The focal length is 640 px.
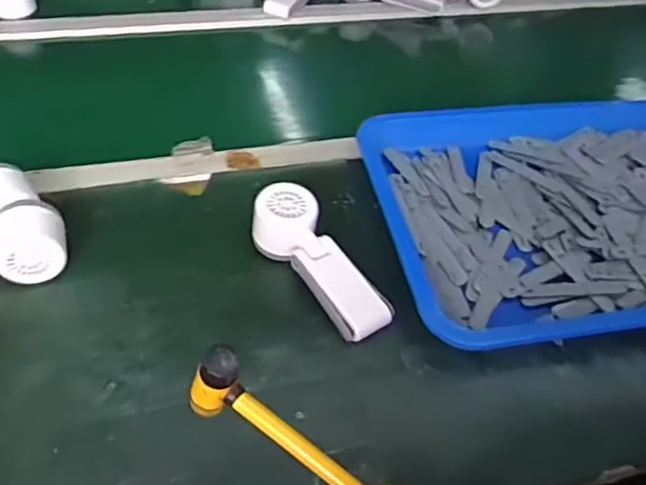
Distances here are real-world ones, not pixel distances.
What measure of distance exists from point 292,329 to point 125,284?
0.521ft

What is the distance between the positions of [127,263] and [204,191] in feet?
0.400

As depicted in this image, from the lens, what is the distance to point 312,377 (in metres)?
0.532

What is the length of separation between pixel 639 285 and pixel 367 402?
284 millimetres

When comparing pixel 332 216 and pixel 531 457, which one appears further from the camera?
pixel 332 216

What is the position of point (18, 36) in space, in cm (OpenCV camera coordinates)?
(-44.0, -29.6, 93.2)

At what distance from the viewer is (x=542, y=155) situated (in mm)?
746

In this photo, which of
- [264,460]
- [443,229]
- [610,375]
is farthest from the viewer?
[443,229]

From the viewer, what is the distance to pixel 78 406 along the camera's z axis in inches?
19.46

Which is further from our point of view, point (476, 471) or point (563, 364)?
point (563, 364)

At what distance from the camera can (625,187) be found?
2.286 feet

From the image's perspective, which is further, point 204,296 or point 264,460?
point 204,296

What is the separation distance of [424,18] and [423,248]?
576 millimetres

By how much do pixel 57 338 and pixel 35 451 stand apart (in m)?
0.102

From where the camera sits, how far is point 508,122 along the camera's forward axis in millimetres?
797

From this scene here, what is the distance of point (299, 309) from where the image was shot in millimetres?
572

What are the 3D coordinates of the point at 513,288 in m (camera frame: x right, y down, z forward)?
(0.179, 0.043, 0.598)

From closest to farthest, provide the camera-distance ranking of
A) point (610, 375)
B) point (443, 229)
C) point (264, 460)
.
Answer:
1. point (264, 460)
2. point (610, 375)
3. point (443, 229)

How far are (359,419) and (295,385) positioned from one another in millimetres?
61

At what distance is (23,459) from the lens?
0.461 metres

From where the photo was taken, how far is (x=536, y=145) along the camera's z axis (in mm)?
762

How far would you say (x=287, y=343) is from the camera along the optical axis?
552 mm

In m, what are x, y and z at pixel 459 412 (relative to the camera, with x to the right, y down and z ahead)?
(0.110, 0.136, 0.508)
